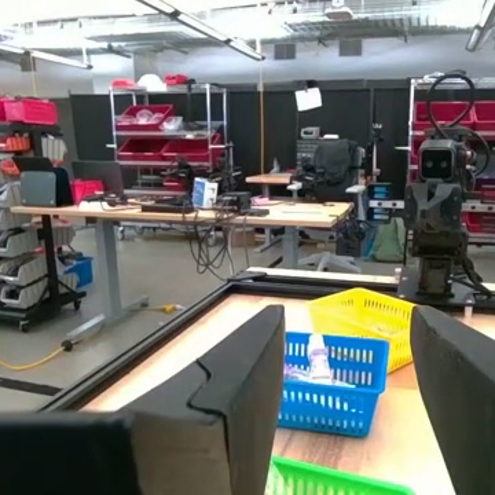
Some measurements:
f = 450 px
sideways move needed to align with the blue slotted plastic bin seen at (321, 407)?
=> Estimate: 0.1 centimetres left.
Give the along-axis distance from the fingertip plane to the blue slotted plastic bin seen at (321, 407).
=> 23.8 centimetres ahead.
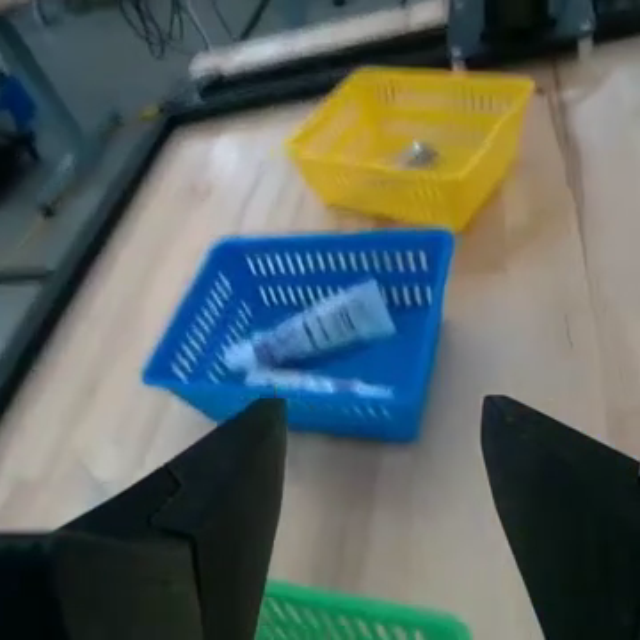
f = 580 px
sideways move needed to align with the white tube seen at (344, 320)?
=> Estimate: 0.6 centimetres left.
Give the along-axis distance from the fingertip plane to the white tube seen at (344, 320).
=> 22.1 centimetres ahead.
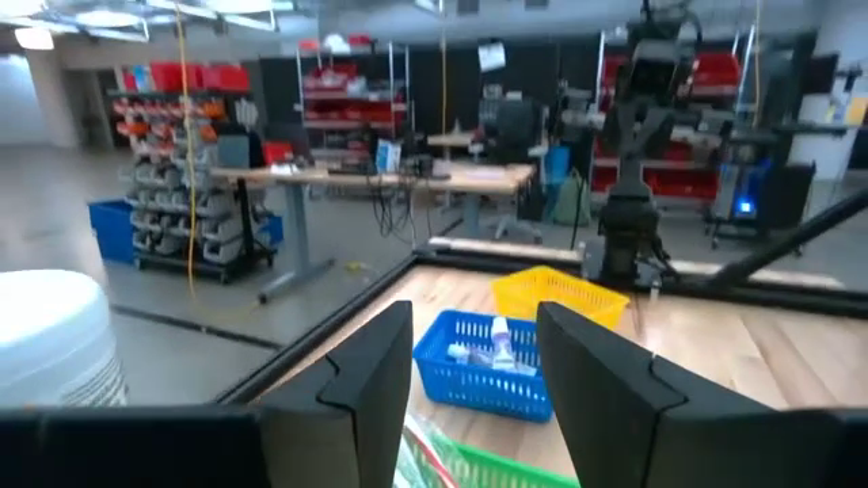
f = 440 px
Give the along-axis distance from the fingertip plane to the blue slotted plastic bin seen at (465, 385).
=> 26.1 centimetres ahead.
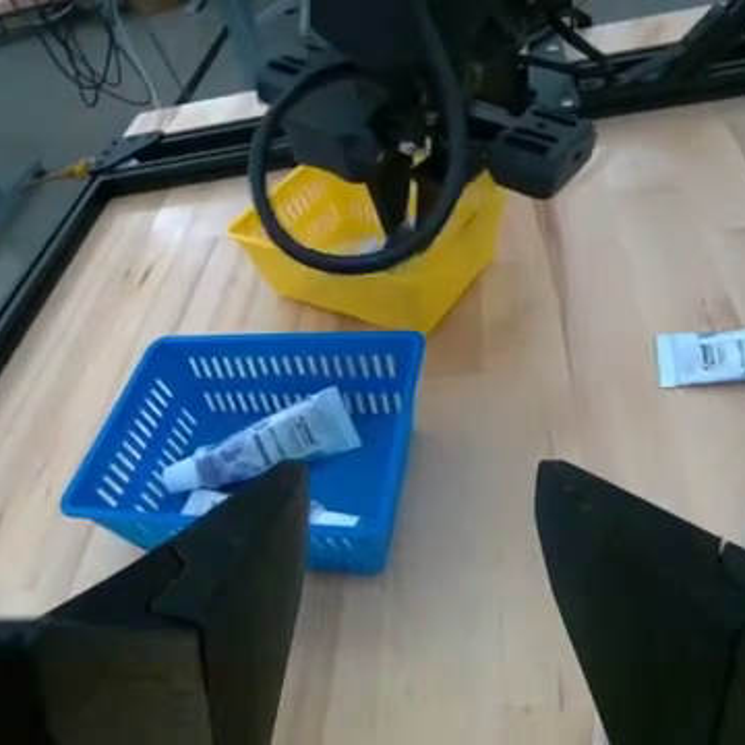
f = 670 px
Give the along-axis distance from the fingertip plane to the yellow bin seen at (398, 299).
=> 27.7 centimetres ahead.
